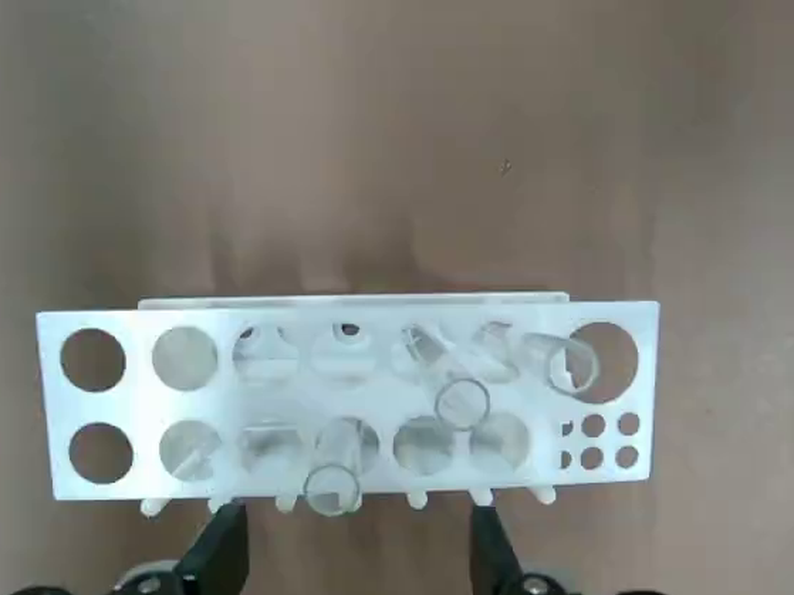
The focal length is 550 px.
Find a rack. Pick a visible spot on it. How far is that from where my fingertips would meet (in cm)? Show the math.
Where the fingertips would meet: at (361, 527), depth ≈ 15.6 cm
Rack: at (344, 399), depth ≈ 19.4 cm
Ahead = object depth - fingertip depth = 19.4 - 15.6 = 3.8 cm
Right of the fingertips ≈ -0.8 cm
Down from the fingertips ≈ -3.3 cm
Straight-line distance = √(ahead² + right² + down²) = √(3.8² + (-0.8)² + (-3.3)²) = 5.1 cm
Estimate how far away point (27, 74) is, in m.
0.263
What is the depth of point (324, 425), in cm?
19.6
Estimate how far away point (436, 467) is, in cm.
20.4
